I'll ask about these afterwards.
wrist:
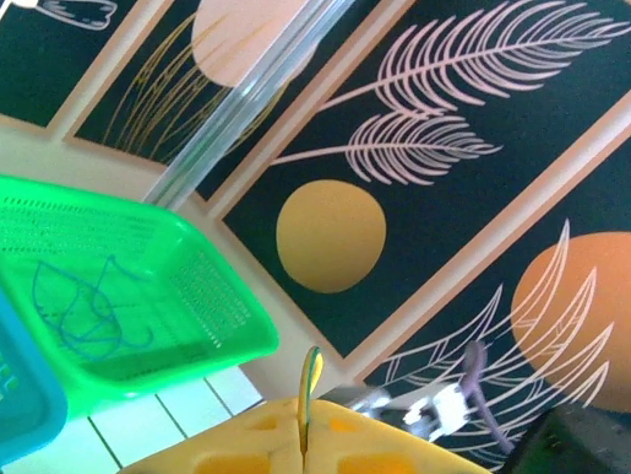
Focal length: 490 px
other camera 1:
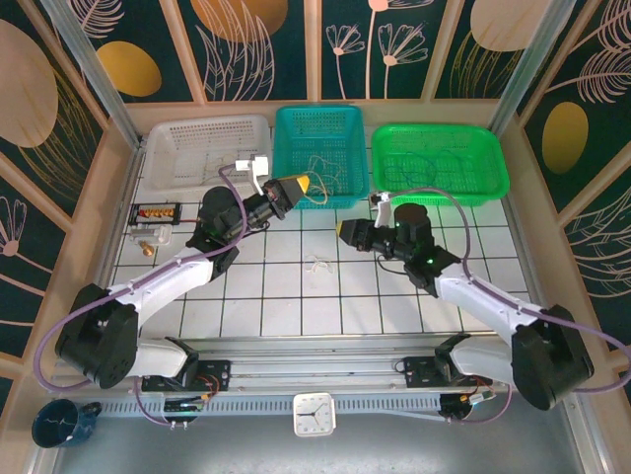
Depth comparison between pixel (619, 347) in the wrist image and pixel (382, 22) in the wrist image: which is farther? Pixel (382, 22) in the wrist image.
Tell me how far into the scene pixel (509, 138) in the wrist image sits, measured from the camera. Approximately 0.686m.
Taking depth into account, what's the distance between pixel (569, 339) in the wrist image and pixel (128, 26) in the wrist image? Approximately 0.680m.
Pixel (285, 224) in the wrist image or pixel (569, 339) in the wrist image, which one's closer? Pixel (569, 339) in the wrist image.
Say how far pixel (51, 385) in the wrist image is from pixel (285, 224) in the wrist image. Approximately 0.512m.
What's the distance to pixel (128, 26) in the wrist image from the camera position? Approximately 0.557m.
